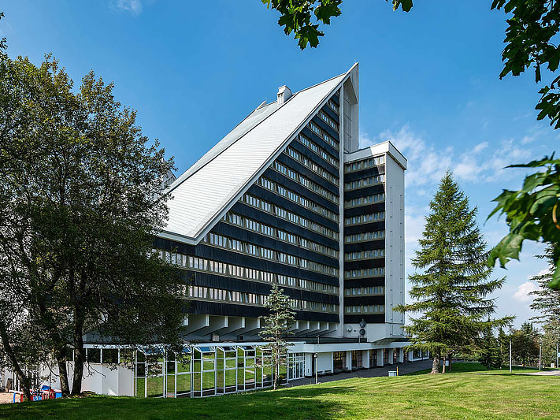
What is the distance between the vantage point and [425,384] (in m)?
25.0

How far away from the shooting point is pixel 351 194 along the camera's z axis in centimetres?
7673

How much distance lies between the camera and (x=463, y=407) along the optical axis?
52.0 ft

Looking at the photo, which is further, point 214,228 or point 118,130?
point 214,228

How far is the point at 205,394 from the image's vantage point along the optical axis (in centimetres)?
3608

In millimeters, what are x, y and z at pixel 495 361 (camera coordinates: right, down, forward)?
(24178, 17007, 54626)

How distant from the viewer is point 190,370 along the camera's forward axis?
3501 cm

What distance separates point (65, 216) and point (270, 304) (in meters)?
26.1

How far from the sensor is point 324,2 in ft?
18.9

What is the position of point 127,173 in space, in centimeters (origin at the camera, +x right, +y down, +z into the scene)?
(-662, -158, 2102)

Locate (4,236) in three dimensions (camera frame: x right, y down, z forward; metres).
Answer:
(-9.26, 0.90, 16.17)

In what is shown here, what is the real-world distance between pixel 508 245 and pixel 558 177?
0.38 m

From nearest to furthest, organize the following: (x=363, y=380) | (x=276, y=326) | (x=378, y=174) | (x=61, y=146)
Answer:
(x=61, y=146)
(x=363, y=380)
(x=276, y=326)
(x=378, y=174)

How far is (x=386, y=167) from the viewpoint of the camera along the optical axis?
73962 mm

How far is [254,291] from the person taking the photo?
52228mm

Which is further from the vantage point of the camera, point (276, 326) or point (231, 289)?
point (231, 289)

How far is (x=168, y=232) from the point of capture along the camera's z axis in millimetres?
40356

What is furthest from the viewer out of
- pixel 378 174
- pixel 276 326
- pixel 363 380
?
pixel 378 174

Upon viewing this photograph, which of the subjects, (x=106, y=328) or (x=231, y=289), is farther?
(x=231, y=289)

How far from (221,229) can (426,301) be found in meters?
21.6

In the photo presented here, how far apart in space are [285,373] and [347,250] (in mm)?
30869

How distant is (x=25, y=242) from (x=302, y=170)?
167ft

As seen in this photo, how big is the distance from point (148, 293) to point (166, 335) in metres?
1.97
